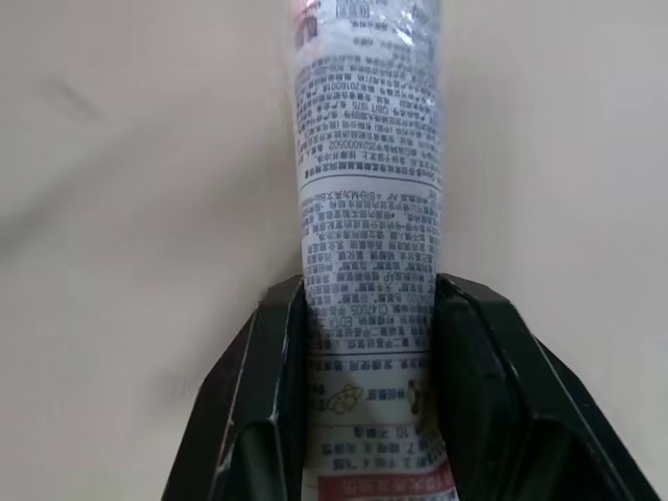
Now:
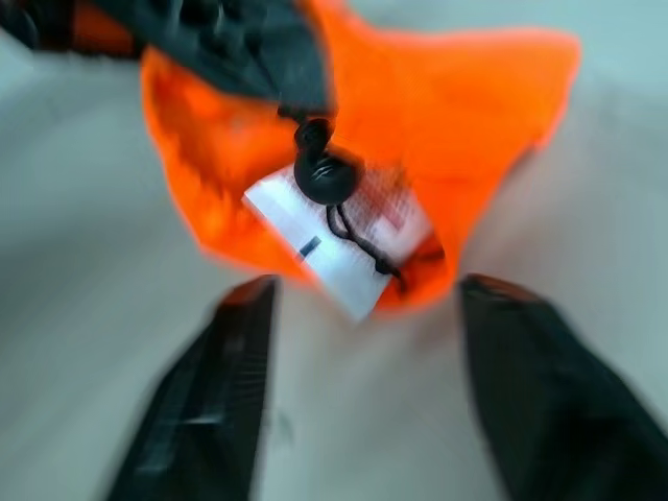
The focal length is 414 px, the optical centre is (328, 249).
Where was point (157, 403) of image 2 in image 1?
on the gripper
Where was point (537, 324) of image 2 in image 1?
on the gripper
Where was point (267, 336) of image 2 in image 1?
on the gripper
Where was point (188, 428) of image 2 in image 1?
on the gripper
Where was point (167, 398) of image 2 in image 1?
on the gripper
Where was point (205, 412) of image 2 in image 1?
on the gripper
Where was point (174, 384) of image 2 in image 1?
on the gripper
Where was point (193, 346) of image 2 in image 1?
on the gripper
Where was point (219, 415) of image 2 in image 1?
on the gripper
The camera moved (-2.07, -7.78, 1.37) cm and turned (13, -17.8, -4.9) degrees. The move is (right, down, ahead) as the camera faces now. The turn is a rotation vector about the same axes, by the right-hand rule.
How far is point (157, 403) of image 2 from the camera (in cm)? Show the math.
Match in image 1: it moves with the camera, so can't triangulate
Depth ≈ 6.3 cm
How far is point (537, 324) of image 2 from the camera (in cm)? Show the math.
Match in image 1: it moves with the camera, so can't triangulate
Depth ≈ 7.2 cm
